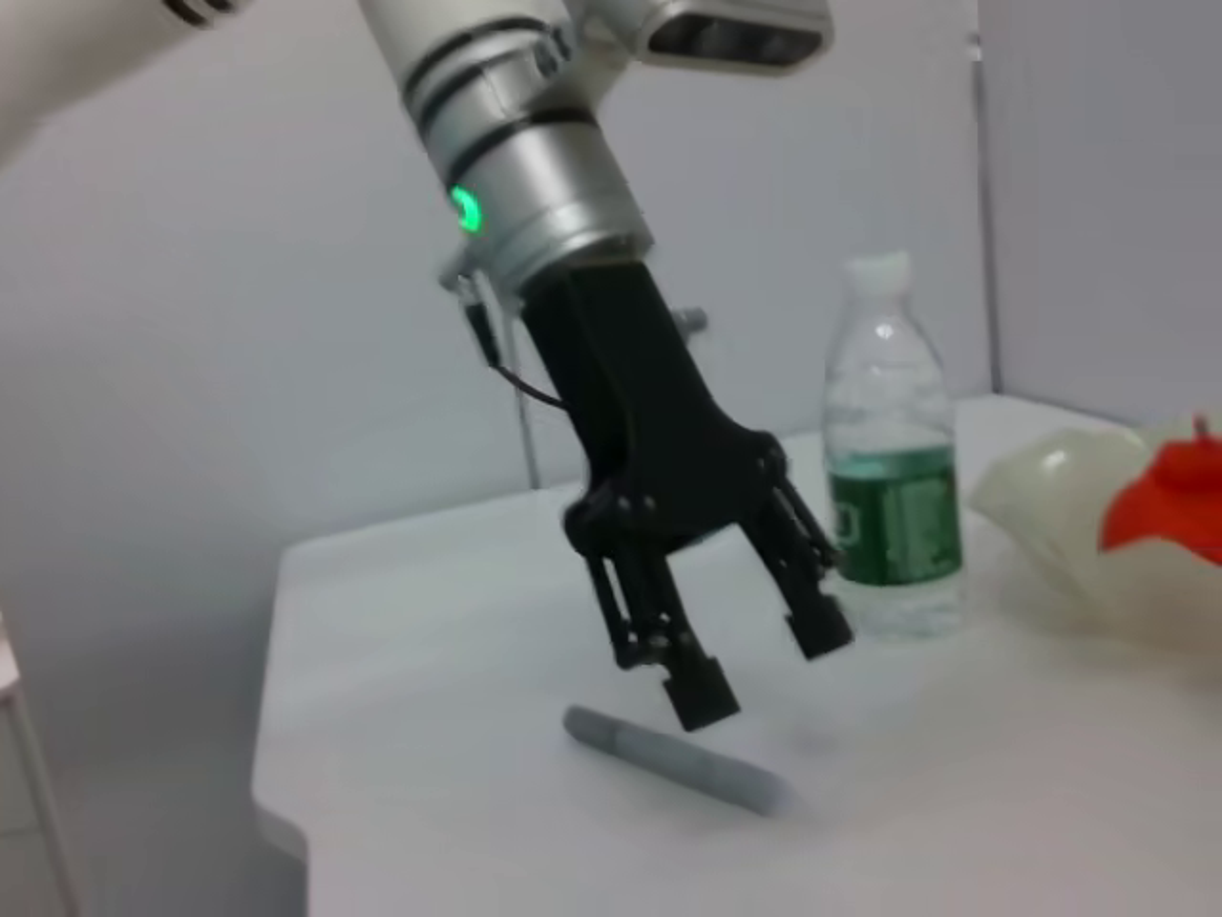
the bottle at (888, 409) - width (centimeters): 5.6
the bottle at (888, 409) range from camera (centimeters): 51.4
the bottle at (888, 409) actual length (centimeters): 17.3
